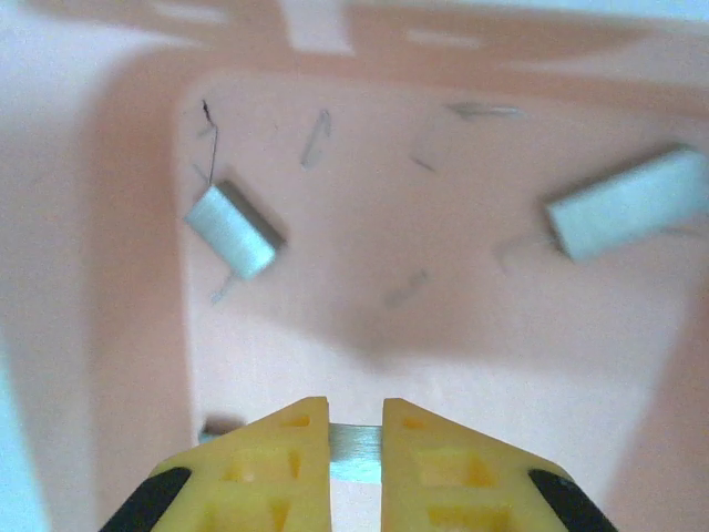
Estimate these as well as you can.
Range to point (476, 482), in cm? About 7.1 centimeters.
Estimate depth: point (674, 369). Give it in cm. That's 9.5 centimeters.
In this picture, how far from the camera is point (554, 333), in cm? Estimated at 9.9 centimeters.
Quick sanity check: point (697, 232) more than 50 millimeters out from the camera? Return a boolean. True
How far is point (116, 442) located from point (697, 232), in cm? Looks like 13.0 centimeters.
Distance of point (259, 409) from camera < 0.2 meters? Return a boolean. True
